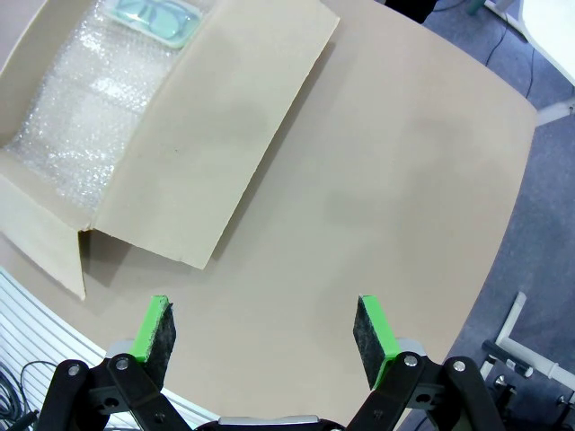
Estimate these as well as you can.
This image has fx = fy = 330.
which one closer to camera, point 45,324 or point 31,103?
Point 31,103.
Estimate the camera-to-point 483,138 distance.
0.374 m.
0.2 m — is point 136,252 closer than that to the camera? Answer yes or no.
No.
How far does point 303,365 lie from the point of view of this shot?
0.374 m.
